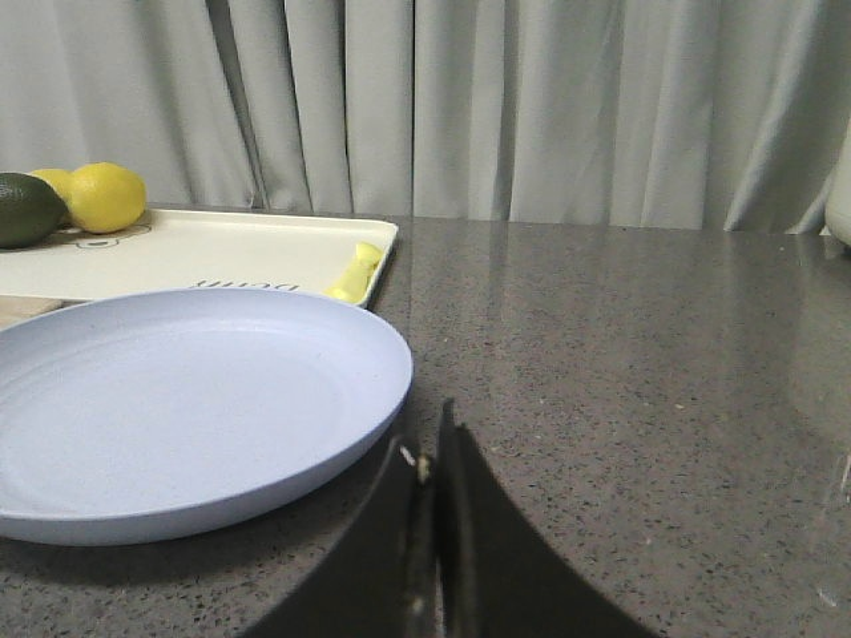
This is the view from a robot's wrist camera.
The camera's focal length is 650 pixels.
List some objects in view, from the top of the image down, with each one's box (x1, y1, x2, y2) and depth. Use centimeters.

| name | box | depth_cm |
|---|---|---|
| grey curtain | [0, 0, 851, 233] | 69.4 |
| yellow lemon | [68, 162, 146, 234] | 60.9 |
| yellow lemon | [29, 169, 72, 202] | 60.7 |
| cream tray | [0, 209, 398, 307] | 60.7 |
| yellow object | [324, 242, 383, 303] | 47.9 |
| white plate | [0, 288, 412, 545] | 32.7 |

